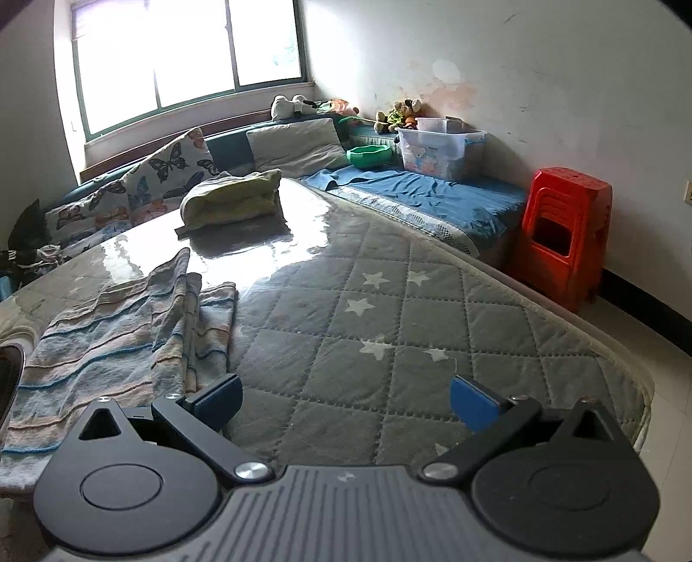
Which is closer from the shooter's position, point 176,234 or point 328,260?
point 328,260

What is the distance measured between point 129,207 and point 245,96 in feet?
4.717

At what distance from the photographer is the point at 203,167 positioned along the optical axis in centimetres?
162.4

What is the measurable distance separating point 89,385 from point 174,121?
2.631 meters

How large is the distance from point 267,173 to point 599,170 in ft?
4.256

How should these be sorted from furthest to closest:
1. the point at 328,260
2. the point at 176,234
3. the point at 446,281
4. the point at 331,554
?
the point at 176,234 → the point at 328,260 → the point at 446,281 → the point at 331,554

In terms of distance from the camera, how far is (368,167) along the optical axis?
1.693 meters

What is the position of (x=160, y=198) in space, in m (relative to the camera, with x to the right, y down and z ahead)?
(-1.041, -0.566, 1.541)

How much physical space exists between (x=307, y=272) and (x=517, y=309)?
18.6 centimetres

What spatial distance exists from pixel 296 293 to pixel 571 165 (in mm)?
1393

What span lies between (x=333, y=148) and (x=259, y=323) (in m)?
1.903

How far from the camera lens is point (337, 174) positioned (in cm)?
167.8

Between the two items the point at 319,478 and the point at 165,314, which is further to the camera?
the point at 165,314

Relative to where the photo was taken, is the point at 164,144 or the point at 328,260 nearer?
the point at 328,260

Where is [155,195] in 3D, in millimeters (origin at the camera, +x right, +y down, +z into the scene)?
(-1071, -582, 1521)

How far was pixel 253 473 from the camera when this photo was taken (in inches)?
2.14

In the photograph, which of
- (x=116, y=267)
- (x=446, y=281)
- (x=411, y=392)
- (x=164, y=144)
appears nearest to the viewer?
(x=411, y=392)

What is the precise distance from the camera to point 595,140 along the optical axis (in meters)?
0.884

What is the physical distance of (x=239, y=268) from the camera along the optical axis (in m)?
0.319

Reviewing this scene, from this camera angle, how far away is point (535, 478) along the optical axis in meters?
0.045

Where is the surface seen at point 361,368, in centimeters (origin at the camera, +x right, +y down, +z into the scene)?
(1.0, 4.3, 19.7)

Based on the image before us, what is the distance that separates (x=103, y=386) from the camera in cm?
15.4

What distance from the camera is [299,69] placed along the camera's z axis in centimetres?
240.2
